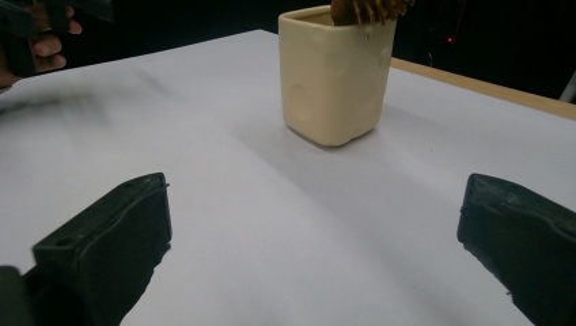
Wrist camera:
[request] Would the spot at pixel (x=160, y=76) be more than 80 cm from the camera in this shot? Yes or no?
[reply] No
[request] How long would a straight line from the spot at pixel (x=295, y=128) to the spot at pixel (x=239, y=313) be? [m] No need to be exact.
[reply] ~0.18 m
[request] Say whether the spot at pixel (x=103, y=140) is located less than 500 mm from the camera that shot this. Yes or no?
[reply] Yes
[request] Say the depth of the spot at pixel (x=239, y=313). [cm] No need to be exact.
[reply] Roughly 16 cm from the viewpoint.
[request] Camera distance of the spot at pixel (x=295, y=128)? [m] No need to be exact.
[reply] Roughly 0.30 m from the viewpoint.
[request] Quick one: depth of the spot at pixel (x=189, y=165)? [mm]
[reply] Depth: 274 mm.
